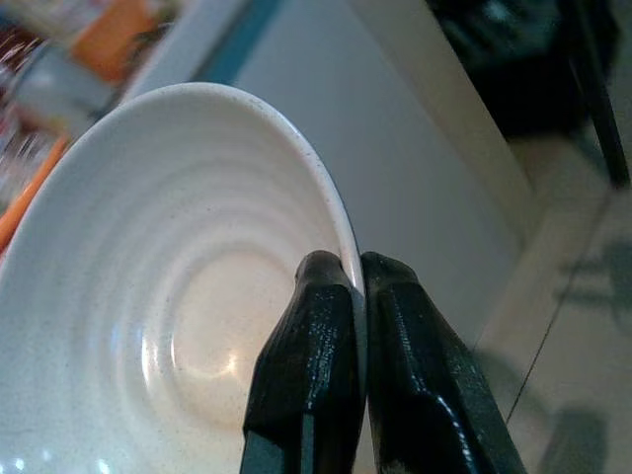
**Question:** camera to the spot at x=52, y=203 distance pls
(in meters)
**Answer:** 0.157 meters

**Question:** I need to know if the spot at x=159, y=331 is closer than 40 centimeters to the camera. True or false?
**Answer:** true

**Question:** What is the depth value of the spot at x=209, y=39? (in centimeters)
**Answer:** 41.3 centimeters

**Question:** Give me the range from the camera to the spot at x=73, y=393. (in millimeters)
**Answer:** 159 millimeters

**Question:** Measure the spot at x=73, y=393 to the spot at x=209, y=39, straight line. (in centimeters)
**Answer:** 37.0 centimeters

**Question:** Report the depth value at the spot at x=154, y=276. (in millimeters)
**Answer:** 165 millimeters

